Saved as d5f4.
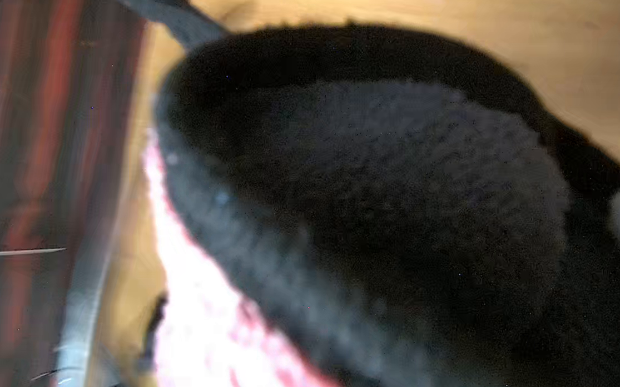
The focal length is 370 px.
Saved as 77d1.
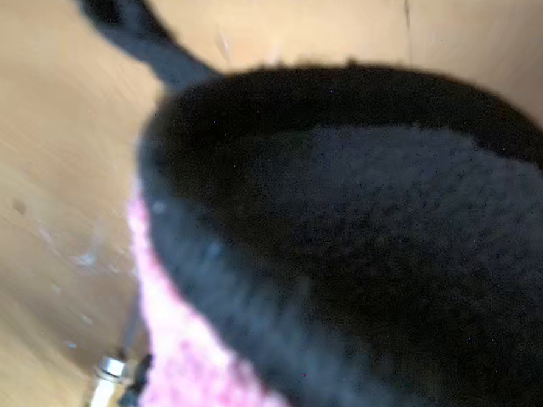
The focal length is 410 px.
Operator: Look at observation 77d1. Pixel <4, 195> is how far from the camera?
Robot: 41.5 centimetres
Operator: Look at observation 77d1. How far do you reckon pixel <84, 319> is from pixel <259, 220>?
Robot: 33.6 centimetres
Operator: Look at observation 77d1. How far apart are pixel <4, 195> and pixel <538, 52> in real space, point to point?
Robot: 44.1 centimetres
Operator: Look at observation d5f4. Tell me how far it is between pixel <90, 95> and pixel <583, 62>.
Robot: 65.2 centimetres
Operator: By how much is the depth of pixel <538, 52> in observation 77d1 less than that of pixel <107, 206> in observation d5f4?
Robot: 51.4 centimetres
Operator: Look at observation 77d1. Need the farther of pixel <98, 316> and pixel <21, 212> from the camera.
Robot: Pixel <21, 212>
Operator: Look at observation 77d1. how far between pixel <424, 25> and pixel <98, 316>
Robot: 30.1 centimetres
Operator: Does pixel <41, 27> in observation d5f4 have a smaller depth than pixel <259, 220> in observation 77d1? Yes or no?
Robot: No
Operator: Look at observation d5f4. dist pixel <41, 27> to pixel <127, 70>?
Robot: 12.5 centimetres
